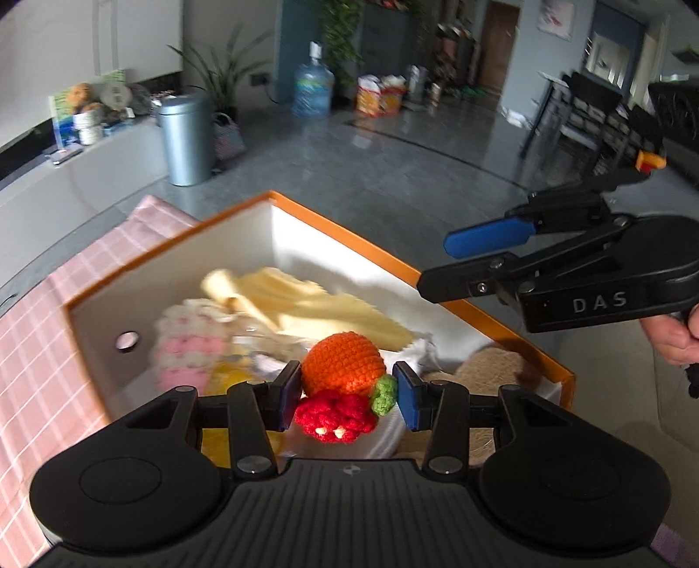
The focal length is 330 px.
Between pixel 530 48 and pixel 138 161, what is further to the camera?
pixel 530 48

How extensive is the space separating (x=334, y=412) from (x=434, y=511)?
69 millimetres

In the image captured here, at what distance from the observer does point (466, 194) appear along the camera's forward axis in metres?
1.499

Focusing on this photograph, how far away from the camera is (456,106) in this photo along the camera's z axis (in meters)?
3.079

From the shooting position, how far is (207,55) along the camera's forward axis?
1331 millimetres

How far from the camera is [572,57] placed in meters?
2.318

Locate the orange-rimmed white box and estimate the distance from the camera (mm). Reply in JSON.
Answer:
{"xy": [342, 238], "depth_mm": 255}

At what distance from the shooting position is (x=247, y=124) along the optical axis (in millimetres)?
1873

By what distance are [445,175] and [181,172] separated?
1317 mm

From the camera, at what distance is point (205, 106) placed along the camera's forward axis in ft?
3.624

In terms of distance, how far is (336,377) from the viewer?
119mm

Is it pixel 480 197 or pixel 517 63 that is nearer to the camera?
pixel 480 197

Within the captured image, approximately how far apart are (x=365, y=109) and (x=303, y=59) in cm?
63.4

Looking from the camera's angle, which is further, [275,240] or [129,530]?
[275,240]

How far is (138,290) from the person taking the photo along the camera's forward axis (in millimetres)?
217

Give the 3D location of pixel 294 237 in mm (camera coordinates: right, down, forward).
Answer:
(-52, -51, 297)

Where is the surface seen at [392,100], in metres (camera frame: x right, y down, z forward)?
(0.327, -1.530, 2.278)

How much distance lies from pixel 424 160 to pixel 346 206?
0.756 m

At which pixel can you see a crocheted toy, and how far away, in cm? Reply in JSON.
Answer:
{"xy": [340, 369], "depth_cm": 12.0}
